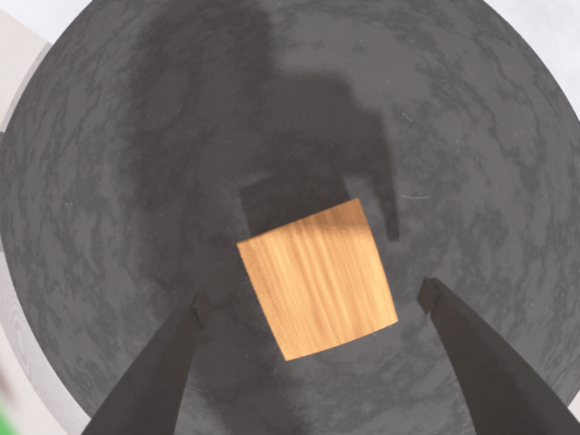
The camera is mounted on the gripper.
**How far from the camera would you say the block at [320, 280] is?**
10.4 cm

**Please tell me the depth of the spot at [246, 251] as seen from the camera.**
10.6 cm

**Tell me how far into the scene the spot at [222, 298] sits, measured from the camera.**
14.1 cm

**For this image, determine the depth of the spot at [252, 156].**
14.2 cm

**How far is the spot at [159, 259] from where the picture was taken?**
14.5 cm

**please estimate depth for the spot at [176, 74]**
15.0 cm

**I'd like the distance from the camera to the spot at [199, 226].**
14.3 cm

